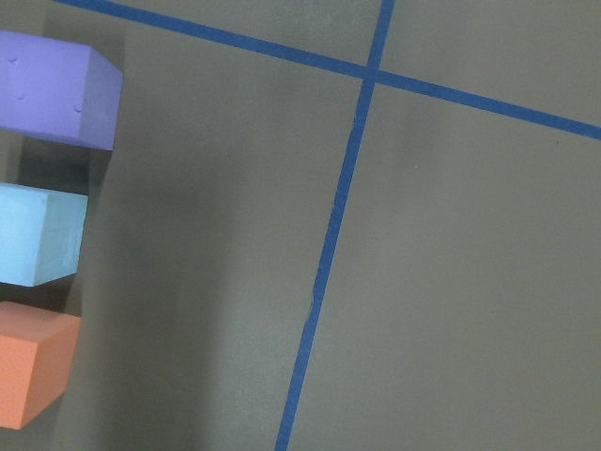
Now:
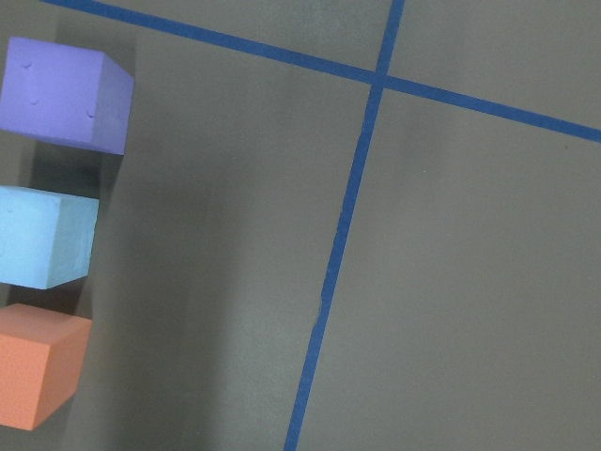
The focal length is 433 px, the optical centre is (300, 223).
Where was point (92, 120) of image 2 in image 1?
[79, 115]
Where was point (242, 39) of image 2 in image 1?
[232, 34]
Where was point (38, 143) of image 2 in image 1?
[25, 140]
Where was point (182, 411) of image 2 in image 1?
[173, 408]
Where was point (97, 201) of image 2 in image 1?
[85, 197]
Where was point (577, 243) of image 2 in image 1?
[569, 239]
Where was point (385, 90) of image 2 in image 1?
[377, 85]
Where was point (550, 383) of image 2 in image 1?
[542, 378]
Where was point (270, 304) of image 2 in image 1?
[262, 301]
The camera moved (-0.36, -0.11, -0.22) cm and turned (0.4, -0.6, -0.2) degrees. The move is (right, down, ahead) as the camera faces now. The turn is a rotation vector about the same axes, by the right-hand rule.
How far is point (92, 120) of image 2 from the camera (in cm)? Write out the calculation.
In image 1: (79, 115)
Lens distortion: small
With the camera's turn undone = (79, 115) rotated by (-0.4, 0.6, 0.2) degrees = (85, 118)
Shift in x = 85 - 92 = -7 px, too small to triangulate
Estimated depth ≈ 28.3 cm
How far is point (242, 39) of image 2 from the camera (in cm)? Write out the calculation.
In image 1: (232, 34)
Lens distortion: small
With the camera's turn undone = (232, 34) rotated by (-0.4, 0.6, 0.2) degrees = (237, 38)
Shift in x = 237 - 242 = -5 px, too small to triangulate
Estimated depth ≈ 34.5 cm
